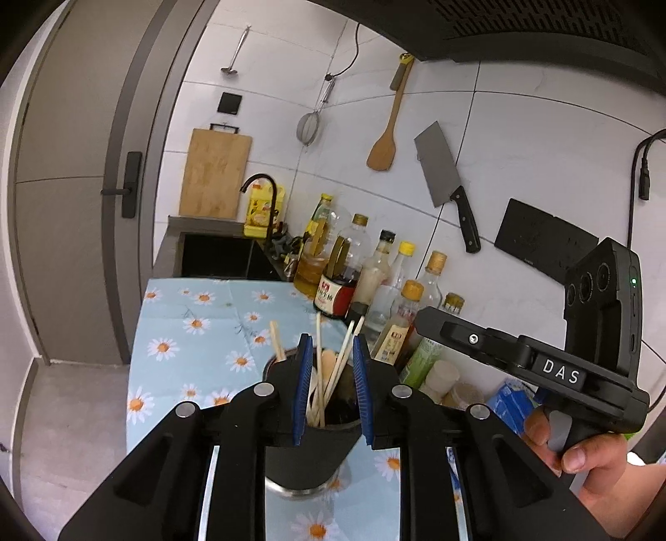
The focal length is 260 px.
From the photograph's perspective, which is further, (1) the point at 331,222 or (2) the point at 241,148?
(2) the point at 241,148

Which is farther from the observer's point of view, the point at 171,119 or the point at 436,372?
the point at 171,119

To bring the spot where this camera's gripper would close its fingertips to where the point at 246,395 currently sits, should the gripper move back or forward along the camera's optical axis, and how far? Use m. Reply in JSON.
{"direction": "back", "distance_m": 0.056}

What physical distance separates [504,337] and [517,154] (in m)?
0.392

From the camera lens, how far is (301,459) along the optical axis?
7.36 inches

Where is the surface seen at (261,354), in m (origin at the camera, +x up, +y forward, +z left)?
(-0.140, 0.447, 0.135)

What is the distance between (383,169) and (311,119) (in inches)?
18.75

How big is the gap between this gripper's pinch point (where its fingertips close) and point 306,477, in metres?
0.190

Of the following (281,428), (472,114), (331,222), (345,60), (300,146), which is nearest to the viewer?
(281,428)

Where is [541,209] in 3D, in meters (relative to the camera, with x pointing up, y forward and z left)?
(0.108, 0.297, -0.326)

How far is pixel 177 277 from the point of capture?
1.924 ft

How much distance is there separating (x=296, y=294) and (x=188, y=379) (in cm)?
40.5

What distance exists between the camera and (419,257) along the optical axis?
51.9 cm

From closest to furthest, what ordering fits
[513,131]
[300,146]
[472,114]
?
[513,131], [472,114], [300,146]

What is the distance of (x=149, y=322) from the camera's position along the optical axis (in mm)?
408

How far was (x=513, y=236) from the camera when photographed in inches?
13.37

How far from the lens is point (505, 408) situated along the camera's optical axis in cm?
29.4

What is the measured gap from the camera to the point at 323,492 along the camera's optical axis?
23.6 centimetres

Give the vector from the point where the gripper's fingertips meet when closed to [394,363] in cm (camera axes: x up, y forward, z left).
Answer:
(-12.6, 33.1, -11.3)

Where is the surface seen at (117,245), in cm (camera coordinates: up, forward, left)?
(14.6, 82.5, 95.8)

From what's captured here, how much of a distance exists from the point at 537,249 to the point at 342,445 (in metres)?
0.376

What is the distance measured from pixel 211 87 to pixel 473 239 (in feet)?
3.458

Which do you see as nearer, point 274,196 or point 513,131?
point 513,131

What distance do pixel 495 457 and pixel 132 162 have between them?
1193mm

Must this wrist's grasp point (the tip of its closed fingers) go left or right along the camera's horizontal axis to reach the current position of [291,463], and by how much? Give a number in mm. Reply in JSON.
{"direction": "left", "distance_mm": 41}

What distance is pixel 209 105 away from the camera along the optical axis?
76.1 cm

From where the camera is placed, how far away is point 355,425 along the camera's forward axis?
0.178m
